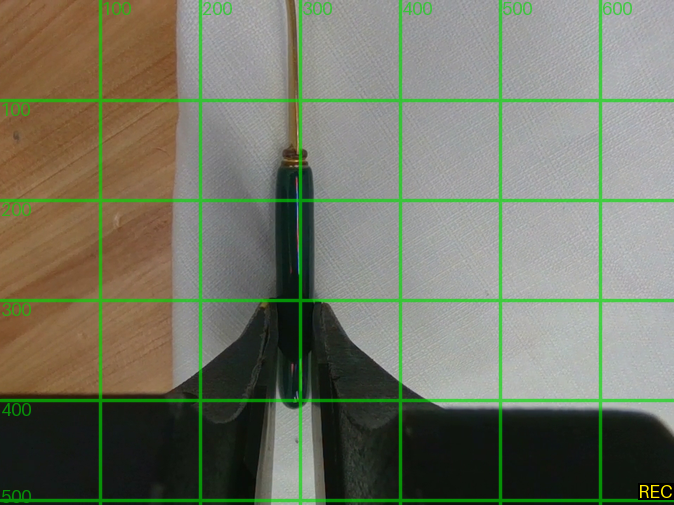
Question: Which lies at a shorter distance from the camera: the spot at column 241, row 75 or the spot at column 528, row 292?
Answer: The spot at column 241, row 75

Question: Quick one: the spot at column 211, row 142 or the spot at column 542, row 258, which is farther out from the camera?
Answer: The spot at column 542, row 258

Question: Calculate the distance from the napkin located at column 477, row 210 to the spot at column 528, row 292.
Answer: 0.037 metres

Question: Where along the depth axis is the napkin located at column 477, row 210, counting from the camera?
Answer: 0.154 metres

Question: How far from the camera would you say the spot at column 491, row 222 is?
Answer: 0.156 metres

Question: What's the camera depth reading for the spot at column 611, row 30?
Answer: 0.143 metres

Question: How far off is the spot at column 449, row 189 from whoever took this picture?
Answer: 0.151 metres

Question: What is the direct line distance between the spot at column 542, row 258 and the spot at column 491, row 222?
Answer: 0.023 metres

